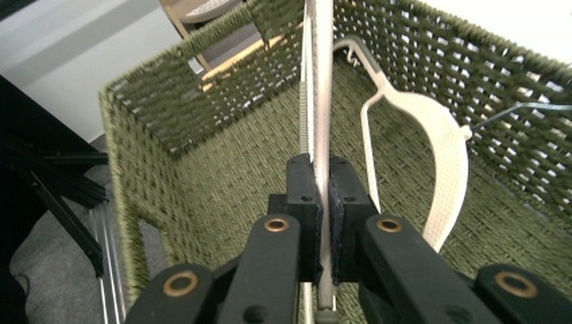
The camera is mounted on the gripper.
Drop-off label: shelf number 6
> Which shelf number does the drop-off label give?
The label gives shelf number 6.
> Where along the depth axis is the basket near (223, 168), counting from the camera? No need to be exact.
Around 33cm.
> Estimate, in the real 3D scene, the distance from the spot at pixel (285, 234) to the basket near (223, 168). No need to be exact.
Around 27cm.
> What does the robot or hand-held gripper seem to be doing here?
Picking up or placing a thin rod
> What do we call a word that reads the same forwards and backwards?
A word that reads the same both ways is called a palindrome.
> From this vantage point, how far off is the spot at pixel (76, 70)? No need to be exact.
Around 117cm.
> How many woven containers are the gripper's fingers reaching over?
Just one
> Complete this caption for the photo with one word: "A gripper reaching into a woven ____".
Basket
